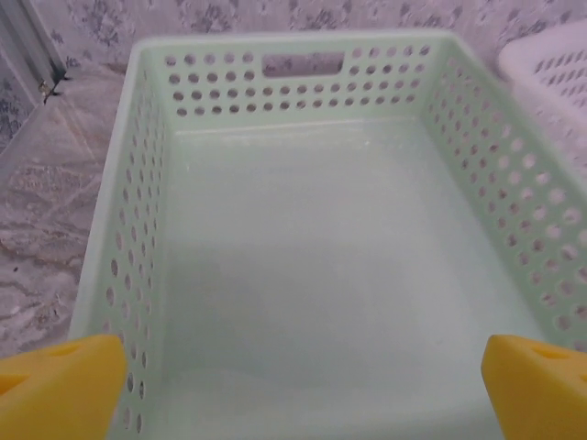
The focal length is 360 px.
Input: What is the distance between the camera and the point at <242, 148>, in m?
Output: about 0.311 metres
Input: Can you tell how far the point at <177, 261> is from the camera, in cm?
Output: about 24.1 centimetres
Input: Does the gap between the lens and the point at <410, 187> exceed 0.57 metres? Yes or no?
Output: no
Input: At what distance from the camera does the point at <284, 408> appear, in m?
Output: about 0.192 metres
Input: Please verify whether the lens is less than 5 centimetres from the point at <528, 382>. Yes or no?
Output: no
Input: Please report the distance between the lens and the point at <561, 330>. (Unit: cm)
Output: about 20.8 centimetres
